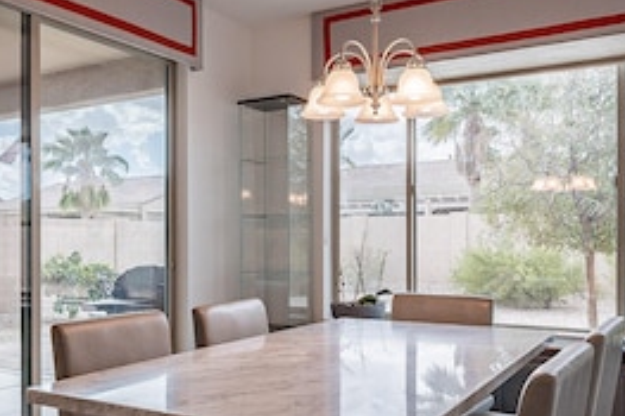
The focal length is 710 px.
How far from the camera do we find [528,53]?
4571mm

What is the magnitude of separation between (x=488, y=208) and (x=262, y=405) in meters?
3.37

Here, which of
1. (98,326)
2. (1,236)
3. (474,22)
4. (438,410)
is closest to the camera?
(438,410)

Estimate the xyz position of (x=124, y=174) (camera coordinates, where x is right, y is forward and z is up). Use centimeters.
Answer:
(-116, 423, 20)

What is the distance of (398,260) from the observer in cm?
506

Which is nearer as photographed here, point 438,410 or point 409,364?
point 438,410

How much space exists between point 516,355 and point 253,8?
3.30 metres

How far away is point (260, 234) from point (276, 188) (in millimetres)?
346

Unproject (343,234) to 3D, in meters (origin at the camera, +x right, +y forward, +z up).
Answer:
(0.21, 5.21, -0.20)

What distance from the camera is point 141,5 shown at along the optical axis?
4126 mm

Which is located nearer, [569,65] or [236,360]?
[236,360]

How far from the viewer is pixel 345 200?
5.23m

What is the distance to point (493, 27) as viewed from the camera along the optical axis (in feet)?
14.5

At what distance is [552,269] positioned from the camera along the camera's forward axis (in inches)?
181

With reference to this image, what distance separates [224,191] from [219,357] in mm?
2761

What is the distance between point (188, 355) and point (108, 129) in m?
2.13

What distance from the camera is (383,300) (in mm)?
4626

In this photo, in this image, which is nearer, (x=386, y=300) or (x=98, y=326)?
(x=98, y=326)

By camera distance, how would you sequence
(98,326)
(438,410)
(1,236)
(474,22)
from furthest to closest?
(474,22), (1,236), (98,326), (438,410)

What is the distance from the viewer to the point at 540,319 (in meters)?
4.64

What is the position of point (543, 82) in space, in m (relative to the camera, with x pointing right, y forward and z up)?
(1.43, 4.71, 0.78)

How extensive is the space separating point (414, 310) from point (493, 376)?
1542 millimetres

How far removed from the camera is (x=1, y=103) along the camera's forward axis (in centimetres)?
343
